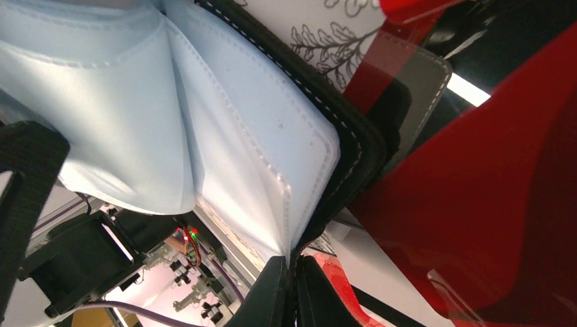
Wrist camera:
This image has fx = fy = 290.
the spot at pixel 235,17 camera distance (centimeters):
6.4
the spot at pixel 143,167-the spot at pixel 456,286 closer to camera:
spot at pixel 456,286
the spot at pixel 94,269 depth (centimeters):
29.7
